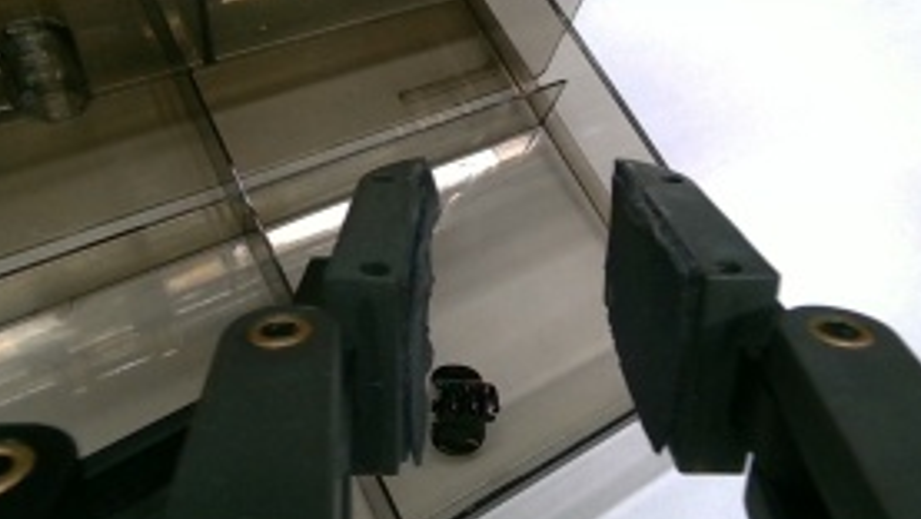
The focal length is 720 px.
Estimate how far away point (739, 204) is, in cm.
17.8
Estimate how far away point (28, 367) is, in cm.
12.6
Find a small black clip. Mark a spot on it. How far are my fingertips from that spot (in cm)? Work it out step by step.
Where the fingertips would meet: pixel (533, 264), depth ≈ 11.4 cm
Small black clip: pixel (463, 397), depth ≈ 13.0 cm
Ahead = object depth - fingertip depth = 13.0 - 11.4 = 1.6 cm
Right of the fingertips ≈ -1.1 cm
Down from the fingertips ≈ 2.5 cm
Total distance = √(ahead² + right² + down²) = √(1.6² + (-1.1)² + 2.5²) = 3.2 cm
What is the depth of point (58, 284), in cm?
13.3
